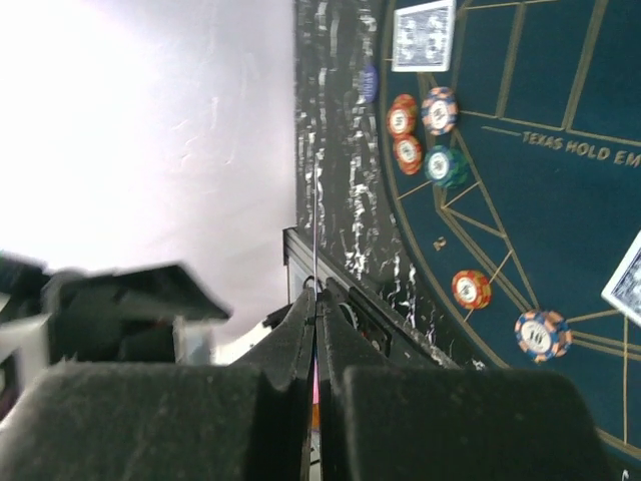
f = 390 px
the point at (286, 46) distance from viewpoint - 72.2 centimetres.
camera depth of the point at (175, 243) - 80.6 centimetres.
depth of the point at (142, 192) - 73.8 centimetres.
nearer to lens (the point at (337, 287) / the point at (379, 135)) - The point at (379, 135).
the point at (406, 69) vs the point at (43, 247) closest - The point at (406, 69).
